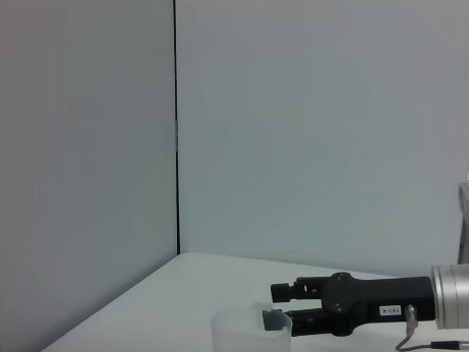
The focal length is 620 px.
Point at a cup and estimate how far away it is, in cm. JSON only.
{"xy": [250, 333], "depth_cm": 55.7}
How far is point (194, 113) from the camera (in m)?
0.88
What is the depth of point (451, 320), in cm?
49.9
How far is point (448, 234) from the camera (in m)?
0.81
